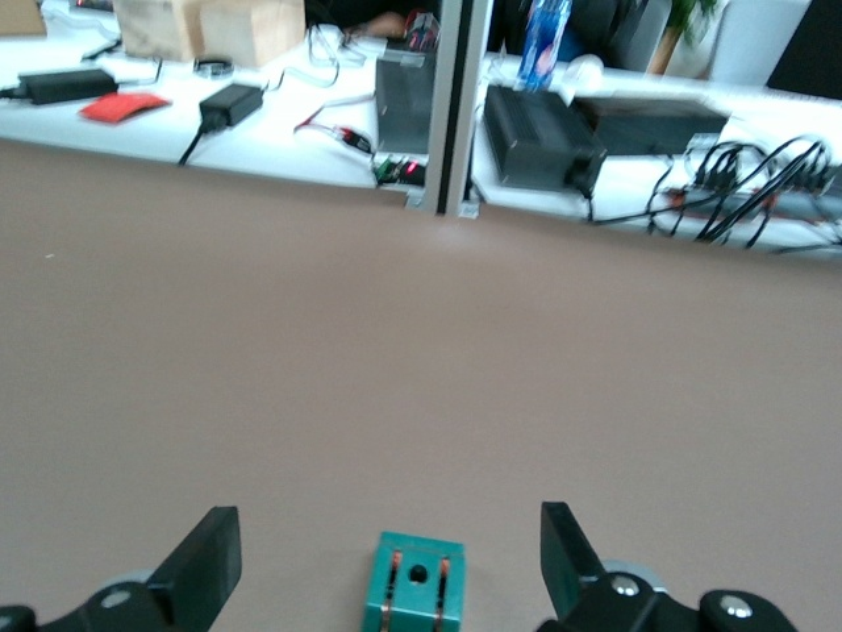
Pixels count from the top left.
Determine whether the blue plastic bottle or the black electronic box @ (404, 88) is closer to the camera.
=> the black electronic box
